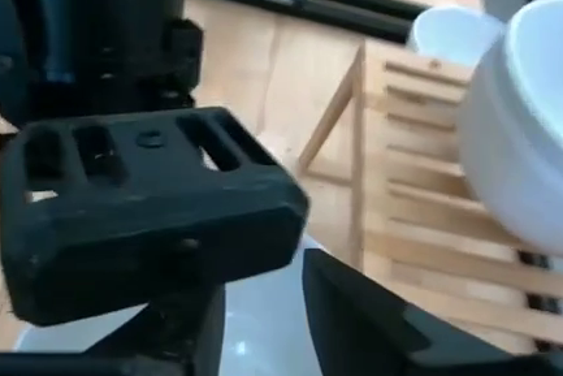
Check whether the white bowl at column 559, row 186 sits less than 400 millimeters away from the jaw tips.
yep
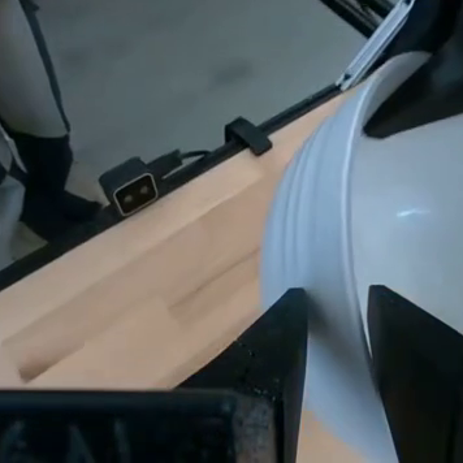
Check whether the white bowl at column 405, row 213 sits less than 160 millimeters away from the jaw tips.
yep
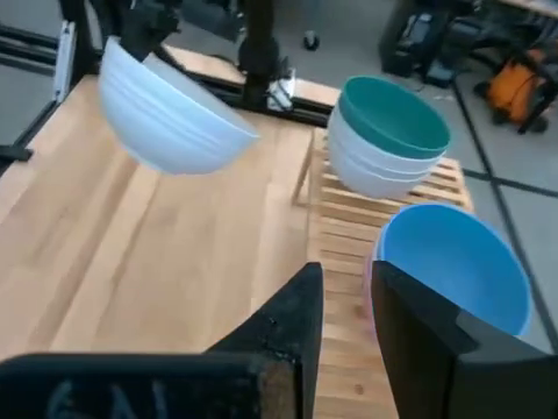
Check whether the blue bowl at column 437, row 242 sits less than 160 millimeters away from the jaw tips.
nope
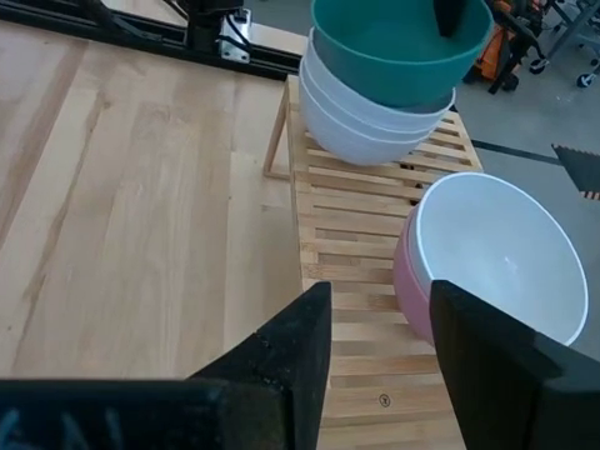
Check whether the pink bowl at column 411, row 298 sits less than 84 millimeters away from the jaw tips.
nope
